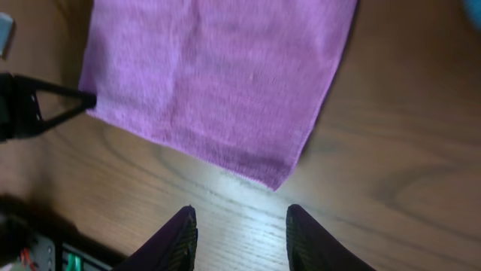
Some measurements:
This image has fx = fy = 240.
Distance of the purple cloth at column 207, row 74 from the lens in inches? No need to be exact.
10

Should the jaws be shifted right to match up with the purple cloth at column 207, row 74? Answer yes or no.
no

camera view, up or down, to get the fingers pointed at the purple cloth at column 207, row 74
up

